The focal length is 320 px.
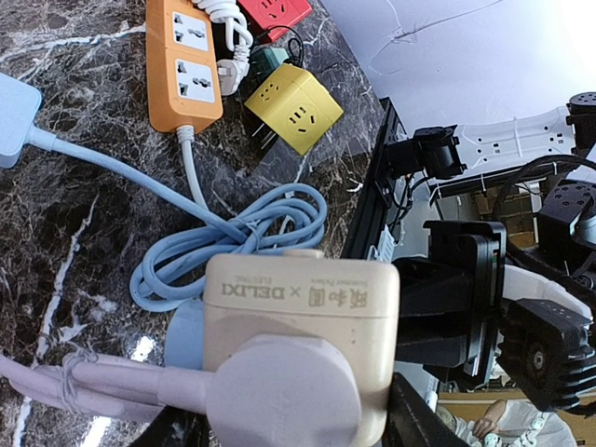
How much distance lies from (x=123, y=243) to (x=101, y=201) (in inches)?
1.22

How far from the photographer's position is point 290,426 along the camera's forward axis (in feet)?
0.206

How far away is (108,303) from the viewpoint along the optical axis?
0.566 ft

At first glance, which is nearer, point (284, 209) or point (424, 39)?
point (284, 209)

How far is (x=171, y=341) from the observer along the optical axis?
8.5 cm

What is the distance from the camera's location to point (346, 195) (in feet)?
1.416

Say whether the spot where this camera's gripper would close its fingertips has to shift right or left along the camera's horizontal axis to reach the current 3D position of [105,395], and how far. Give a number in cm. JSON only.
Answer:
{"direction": "left", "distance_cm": 5.9}

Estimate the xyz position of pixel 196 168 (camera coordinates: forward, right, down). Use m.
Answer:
(0.245, -0.074, -0.045)

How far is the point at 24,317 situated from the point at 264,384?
156 mm

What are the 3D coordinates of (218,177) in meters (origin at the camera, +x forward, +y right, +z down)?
(0.262, -0.060, -0.040)

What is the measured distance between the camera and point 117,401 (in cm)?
7.7

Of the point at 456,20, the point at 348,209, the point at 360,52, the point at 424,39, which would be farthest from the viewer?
the point at 360,52

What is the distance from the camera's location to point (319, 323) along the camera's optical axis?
0.261ft

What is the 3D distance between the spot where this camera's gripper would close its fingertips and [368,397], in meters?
0.027

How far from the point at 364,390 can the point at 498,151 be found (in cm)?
47.2

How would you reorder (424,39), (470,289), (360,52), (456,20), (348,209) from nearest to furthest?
(470,289), (348,209), (456,20), (424,39), (360,52)

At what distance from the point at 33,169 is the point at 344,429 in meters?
0.201

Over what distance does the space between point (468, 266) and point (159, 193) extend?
0.189m

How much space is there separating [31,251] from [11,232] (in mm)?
16

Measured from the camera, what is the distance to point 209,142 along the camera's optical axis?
0.259 metres

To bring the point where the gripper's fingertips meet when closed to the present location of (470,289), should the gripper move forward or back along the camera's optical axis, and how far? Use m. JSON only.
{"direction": "forward", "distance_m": 0.048}

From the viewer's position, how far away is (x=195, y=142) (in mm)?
247

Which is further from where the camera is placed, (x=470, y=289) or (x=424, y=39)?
(x=424, y=39)

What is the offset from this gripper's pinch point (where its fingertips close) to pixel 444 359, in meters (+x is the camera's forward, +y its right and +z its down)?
(0.050, 0.078, 0.016)

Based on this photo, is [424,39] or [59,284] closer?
[59,284]

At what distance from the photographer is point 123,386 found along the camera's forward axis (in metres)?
0.075

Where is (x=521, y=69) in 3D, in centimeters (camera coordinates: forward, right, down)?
(51.7, 50.9, -34.2)
